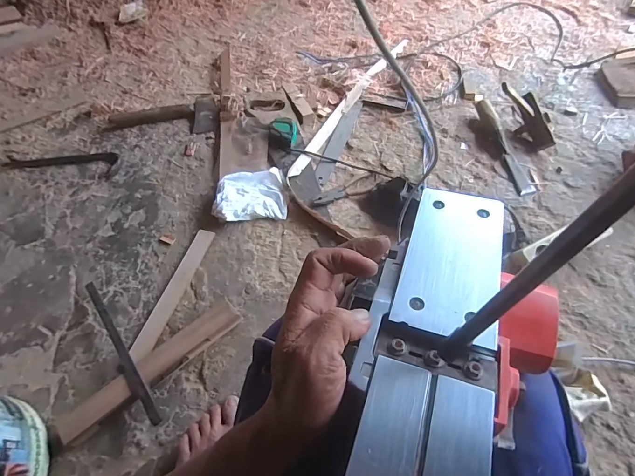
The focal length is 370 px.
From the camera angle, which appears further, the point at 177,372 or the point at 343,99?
the point at 343,99

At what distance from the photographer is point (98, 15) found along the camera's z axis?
1.234 m

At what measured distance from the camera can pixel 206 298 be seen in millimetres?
713

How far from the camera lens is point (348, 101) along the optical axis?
996 millimetres

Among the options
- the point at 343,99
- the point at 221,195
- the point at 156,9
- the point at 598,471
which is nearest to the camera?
the point at 598,471

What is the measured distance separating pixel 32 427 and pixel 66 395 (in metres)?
0.071

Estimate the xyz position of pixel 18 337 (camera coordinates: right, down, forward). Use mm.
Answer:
(-561, 188, 686)

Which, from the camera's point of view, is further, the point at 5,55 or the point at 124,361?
the point at 5,55

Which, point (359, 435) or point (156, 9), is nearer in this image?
point (359, 435)

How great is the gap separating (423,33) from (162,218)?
97.3 cm

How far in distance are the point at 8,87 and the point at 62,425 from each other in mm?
1039

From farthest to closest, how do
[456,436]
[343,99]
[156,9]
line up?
[156,9] → [343,99] → [456,436]

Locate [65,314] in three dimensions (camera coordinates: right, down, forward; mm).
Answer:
(-487, 148, 706)

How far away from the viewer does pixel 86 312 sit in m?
0.709

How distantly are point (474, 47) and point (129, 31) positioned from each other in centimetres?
111.0

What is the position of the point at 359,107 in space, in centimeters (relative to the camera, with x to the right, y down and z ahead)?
(11.4, -35.7, 99.8)

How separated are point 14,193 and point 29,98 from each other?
1.226ft

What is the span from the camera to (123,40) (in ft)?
3.895

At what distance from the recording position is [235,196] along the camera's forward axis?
0.800 metres

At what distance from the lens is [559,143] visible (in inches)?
35.80

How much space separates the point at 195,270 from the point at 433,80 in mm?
835

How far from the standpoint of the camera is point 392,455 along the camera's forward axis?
0.208 metres

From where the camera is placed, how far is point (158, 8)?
1256mm
